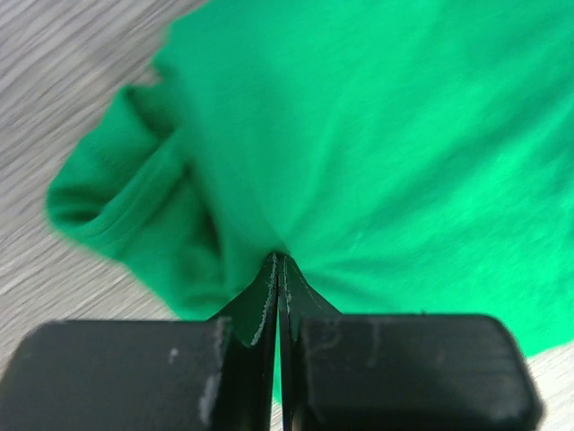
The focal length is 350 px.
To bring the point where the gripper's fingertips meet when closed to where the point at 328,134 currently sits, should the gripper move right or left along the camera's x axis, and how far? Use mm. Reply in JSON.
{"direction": "right", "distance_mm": 19}

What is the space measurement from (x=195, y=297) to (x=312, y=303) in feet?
0.25

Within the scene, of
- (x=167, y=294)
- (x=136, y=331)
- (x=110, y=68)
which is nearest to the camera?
(x=136, y=331)

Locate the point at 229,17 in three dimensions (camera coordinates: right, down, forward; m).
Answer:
(-0.020, -0.067, 0.117)

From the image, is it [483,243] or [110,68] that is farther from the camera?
[483,243]

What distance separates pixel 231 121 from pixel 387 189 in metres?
0.07

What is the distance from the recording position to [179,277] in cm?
14.6

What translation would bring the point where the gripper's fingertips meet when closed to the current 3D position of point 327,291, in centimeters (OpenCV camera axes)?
(2.1, 1.4, 0.4)

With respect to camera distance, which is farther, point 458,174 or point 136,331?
point 458,174

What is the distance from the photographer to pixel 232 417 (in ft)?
0.14

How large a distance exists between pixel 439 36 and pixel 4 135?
160 millimetres

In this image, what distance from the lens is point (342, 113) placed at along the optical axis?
134 mm

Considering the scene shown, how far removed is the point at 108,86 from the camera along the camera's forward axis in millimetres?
122

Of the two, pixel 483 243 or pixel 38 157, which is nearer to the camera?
pixel 38 157

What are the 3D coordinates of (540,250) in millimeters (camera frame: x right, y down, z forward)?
(118, 15, 162)

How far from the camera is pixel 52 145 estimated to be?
125 millimetres

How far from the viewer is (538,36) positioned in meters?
0.13

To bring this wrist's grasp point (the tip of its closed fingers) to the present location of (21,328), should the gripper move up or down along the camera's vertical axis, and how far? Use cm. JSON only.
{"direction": "down", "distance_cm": 2.9}

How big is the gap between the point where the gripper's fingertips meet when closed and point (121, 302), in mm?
71

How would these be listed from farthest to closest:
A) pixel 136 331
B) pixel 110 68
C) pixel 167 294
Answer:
pixel 167 294 → pixel 110 68 → pixel 136 331

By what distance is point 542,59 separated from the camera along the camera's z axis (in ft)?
0.45

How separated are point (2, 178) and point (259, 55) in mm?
103

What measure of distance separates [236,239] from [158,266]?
34 mm

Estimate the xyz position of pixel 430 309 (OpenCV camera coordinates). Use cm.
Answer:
(6.6, 4.3, 16.4)

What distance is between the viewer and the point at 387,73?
5.16 inches

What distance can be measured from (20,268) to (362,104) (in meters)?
0.15

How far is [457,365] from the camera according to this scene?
0.03m
